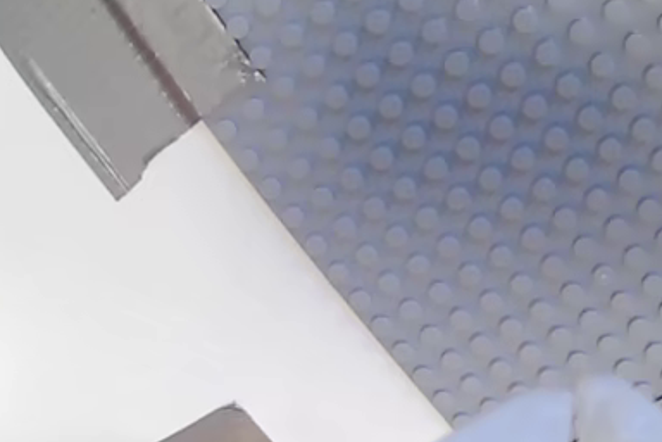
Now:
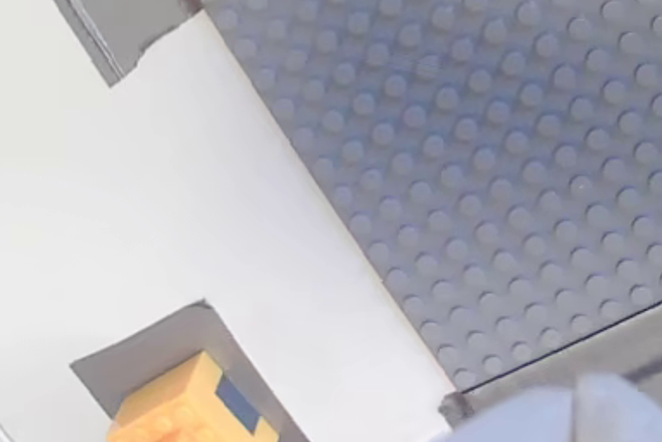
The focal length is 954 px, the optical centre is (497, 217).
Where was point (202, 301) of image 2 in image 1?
[232, 404]
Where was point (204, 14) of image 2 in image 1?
[202, 125]
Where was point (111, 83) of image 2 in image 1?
[117, 196]
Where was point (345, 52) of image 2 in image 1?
[349, 156]
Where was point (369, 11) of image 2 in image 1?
[371, 114]
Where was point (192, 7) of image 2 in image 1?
[189, 119]
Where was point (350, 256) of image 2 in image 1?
[376, 355]
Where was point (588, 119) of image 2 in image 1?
[607, 209]
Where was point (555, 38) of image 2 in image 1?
[566, 130]
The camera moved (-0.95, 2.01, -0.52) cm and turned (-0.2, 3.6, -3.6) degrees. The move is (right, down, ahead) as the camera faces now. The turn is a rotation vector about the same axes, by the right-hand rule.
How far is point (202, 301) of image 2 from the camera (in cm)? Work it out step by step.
In image 1: (232, 404)
Lens distortion: too large to triangulate
Depth ≈ 22.6 cm
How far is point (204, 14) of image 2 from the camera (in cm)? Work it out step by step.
In image 1: (202, 125)
Lens distortion: too large to triangulate
Depth ≈ 19.7 cm
